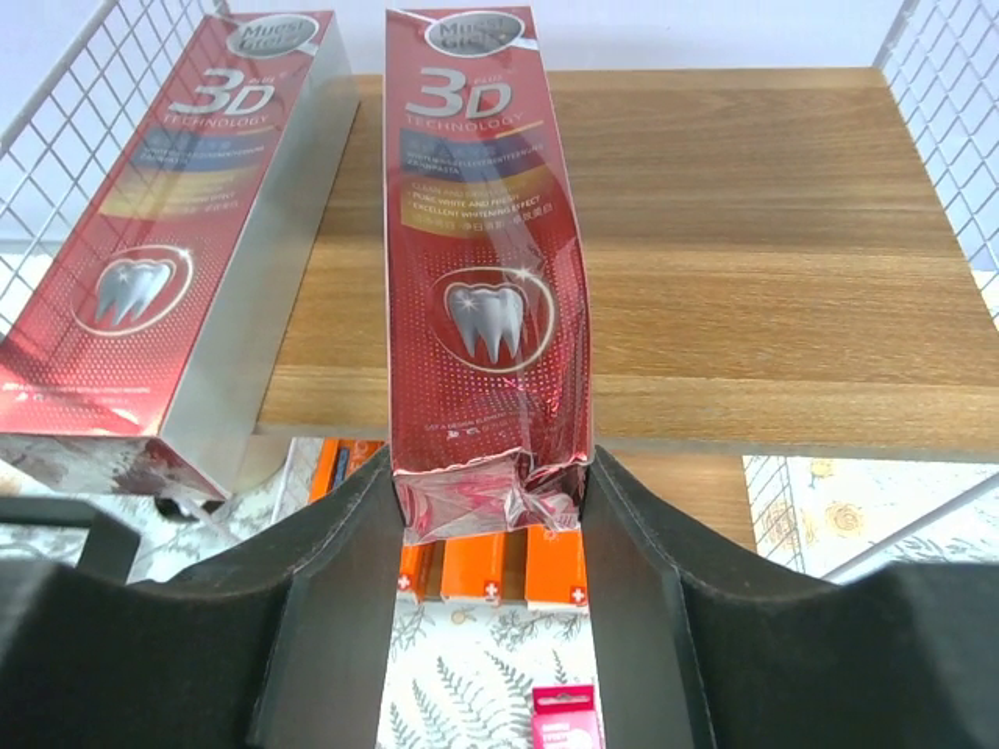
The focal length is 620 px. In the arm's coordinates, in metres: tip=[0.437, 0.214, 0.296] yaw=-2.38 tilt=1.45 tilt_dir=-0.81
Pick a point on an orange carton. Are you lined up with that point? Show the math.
Orange carton: at (473, 560)
Where the gripper would land, going straight down: (494, 460)
Gap right in the picture ~ -0.027 m
Gap up in the picture ~ 0.044 m, ignoring height (the point only appears below the landing spot because of the viewpoint)
Picture right, in the arm's axes = (cos(yaw), sin(yaw)) = (cos(-2.38), sin(-2.38)) = (-0.724, -0.690)
Picture up, in the arm's axes = (-sin(yaw), cos(yaw)) = (0.690, -0.724)
Move = gap right * picture right + gap up * picture up = -0.027 * (-0.724, -0.690) + 0.044 * (0.690, -0.724) = (0.050, -0.013) m
New position = tip + move = (0.437, 0.214) + (0.050, -0.013) = (0.487, 0.201) m
Distance to move = sqrt(0.050**2 + (-0.013)**2) = 0.052 m
Lined up (within 0.02 m)? 0.052 >= 0.02, so no
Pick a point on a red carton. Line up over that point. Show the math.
Red carton: at (487, 280)
Where the gripper would land, going straight down: (494, 460)
Gap right in the picture ~ 0.000 m
Gap up in the picture ~ 0.037 m
Picture right, in the arm's axes = (cos(yaw), sin(yaw)) = (cos(-2.38), sin(-2.38)) = (-0.724, -0.690)
Picture up, in the arm's axes = (-sin(yaw), cos(yaw)) = (0.690, -0.724)
Move = gap right * picture right + gap up * picture up = 0.000 * (-0.724, -0.690) + 0.037 * (0.690, -0.724) = (0.026, -0.027) m
New position = tip + move = (0.437, 0.214) + (0.026, -0.027) = (0.463, 0.187) m
Distance to move = sqrt(0.026**2 + (-0.027)**2) = 0.037 m
Lined up to begin with (within 0.02 m)? 0.037 >= 0.02, so no
